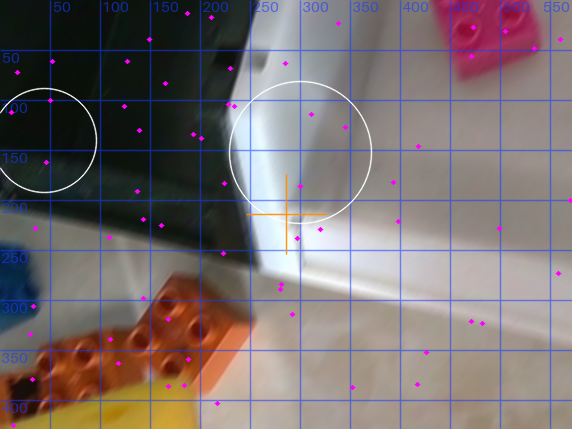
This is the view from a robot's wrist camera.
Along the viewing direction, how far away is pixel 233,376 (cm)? 25.6 cm
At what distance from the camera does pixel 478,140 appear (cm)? 23.2 cm
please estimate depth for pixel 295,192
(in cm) 20.9 cm
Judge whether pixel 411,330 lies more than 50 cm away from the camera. no
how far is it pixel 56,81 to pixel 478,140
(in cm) 16.9 cm
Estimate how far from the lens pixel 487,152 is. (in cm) 23.0 cm
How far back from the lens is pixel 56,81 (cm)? 27.8 cm
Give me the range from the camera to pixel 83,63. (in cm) 28.8 cm
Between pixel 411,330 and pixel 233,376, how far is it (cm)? 7.0 cm
